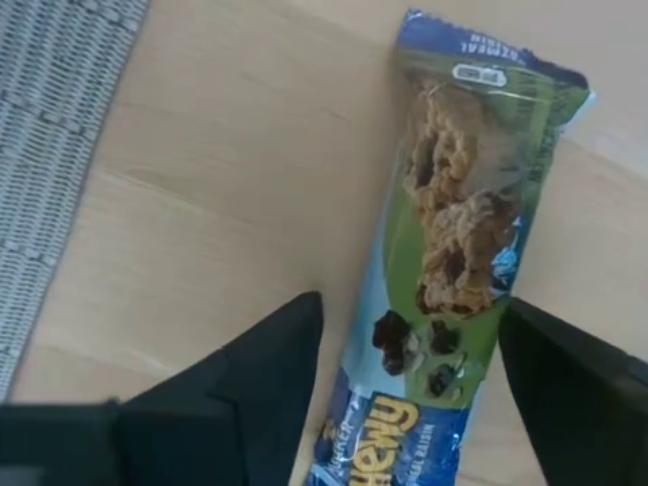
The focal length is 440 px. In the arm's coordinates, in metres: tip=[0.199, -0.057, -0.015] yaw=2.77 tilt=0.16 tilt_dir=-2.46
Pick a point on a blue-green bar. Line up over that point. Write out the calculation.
Blue-green bar: pixel (456, 257)
Spot straight below the gripper: (409, 318)
Offset right in the picture: about 0.005 m
Offset up in the picture: about 0.020 m
Picture right, in the arm's axes = (cos(yaw), sin(yaw)) = (cos(2.77), sin(2.77)) = (-0.932, 0.363)
Picture up, in the arm's axes = (-sin(yaw), cos(yaw)) = (-0.363, -0.932)
Move = offset right * picture right + offset up * picture up = 0.005 * (-0.932, 0.363) + 0.020 * (-0.363, -0.932) = (-0.012, -0.017) m
Goal = tip + move = (0.199, -0.057) + (-0.012, -0.017) = (0.187, -0.074) m
Length of the move = sqrt((-0.012)^2 + (-0.017)^2) = 0.021 m
Lined up before the move (within 0.02 m)? 0.021 >= 0.02, so no
